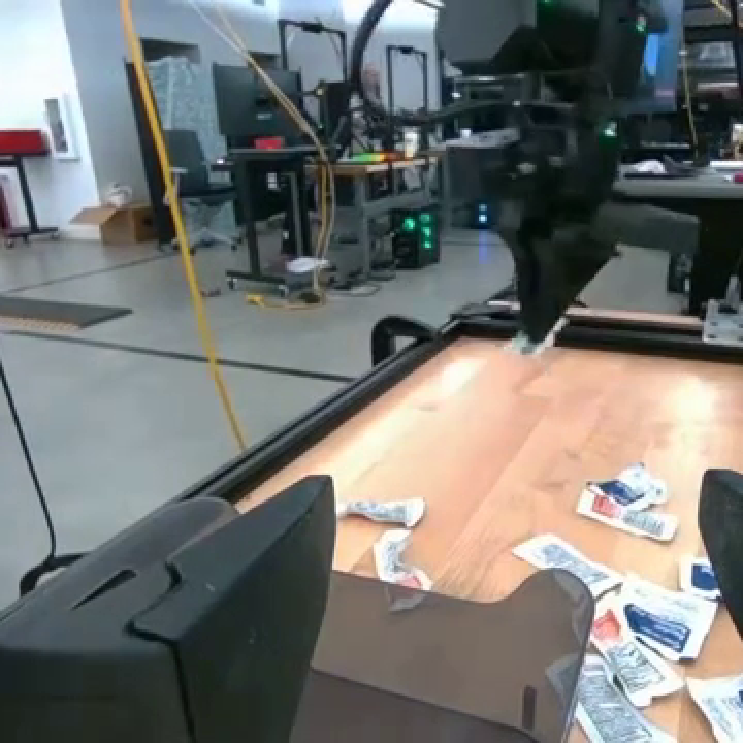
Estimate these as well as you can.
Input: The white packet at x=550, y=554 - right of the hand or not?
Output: yes
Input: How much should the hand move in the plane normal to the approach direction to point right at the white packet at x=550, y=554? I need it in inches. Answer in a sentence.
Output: Shift 1.9 in to the right and 7.0 in down.
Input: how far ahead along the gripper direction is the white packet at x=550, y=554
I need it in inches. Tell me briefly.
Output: Estimated 9.5 in.
